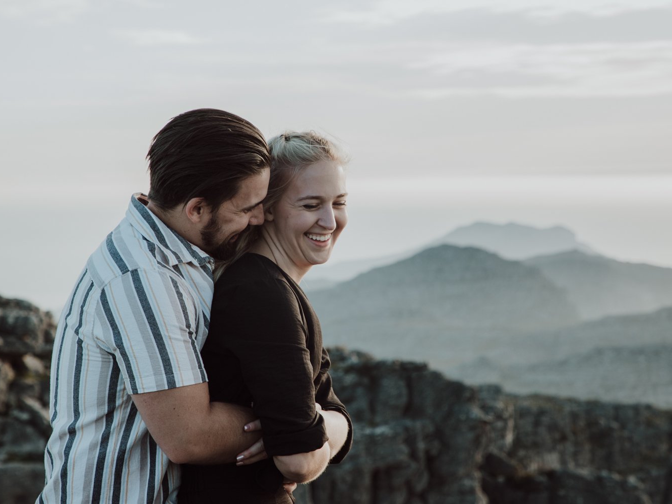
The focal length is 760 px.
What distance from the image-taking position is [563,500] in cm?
2348

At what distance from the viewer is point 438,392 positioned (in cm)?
2102

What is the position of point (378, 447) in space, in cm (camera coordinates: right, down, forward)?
(109, 498, 1937)

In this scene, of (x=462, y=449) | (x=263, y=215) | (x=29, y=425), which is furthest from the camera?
(x=462, y=449)

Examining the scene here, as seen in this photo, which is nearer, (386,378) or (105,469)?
(105,469)

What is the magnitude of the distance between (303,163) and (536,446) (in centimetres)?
3070

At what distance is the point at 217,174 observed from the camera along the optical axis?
11.4 feet

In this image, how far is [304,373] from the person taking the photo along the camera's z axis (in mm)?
3448

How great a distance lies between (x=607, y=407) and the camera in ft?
131

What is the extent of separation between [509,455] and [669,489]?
7.41 meters

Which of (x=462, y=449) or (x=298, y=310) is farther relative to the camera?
(x=462, y=449)

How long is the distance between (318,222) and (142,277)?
123cm

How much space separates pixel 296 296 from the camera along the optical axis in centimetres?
375

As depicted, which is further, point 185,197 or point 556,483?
point 556,483

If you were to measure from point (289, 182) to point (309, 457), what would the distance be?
1456 millimetres

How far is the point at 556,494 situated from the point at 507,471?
1.62 meters

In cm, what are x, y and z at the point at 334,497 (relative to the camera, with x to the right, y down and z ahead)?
(-4, 609, 1888)

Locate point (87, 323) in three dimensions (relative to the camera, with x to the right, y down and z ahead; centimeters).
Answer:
(-108, 31, 332)

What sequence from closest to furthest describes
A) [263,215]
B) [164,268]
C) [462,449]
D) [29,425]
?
[164,268] < [263,215] < [29,425] < [462,449]

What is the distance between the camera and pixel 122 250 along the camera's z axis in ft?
11.1

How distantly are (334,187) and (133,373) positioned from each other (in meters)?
1.59

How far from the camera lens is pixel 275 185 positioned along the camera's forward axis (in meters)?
4.14

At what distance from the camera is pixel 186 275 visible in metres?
3.52
